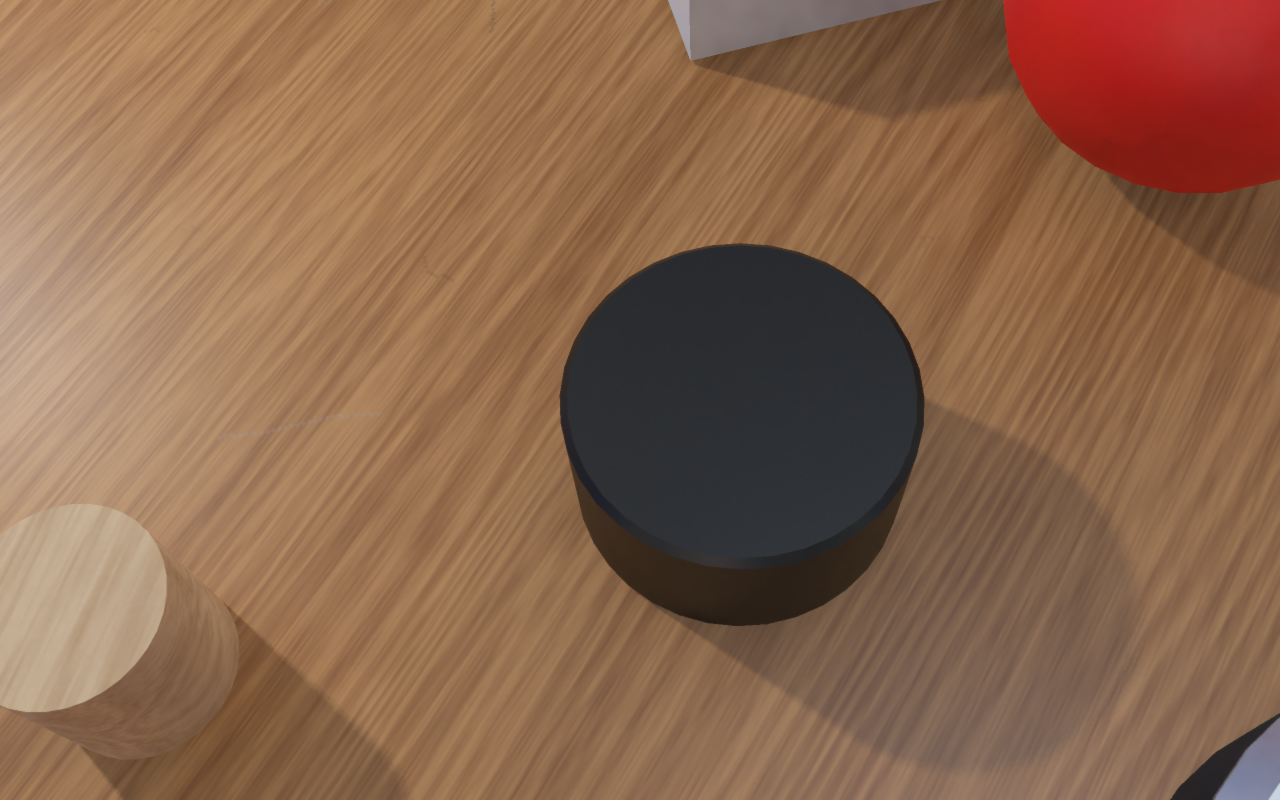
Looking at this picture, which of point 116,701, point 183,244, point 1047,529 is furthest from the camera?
point 183,244

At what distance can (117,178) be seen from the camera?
0.795ft

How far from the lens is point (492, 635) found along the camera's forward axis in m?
0.20

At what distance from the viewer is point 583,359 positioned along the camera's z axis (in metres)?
0.19

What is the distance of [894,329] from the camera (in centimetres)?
18.8

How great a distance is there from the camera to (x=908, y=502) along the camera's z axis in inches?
8.12

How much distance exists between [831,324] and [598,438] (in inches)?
1.48

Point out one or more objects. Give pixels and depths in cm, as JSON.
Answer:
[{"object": "cylinder", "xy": [109, 634], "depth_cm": 17.1}]

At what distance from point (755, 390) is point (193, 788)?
0.10 meters

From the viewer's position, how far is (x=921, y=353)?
21.8 cm

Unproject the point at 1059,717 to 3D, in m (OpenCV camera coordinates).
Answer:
(0.061, 0.046, 0.190)

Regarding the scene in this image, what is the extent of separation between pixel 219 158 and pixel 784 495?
13.1 cm

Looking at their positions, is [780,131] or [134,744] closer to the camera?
[134,744]

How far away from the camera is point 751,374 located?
0.610 feet

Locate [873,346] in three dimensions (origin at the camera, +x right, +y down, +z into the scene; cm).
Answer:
(3.3, -0.8, 18.7)

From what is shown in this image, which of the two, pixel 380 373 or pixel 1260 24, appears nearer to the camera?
pixel 1260 24

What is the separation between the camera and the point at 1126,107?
19.7cm

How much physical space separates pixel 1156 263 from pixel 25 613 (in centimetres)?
18.4
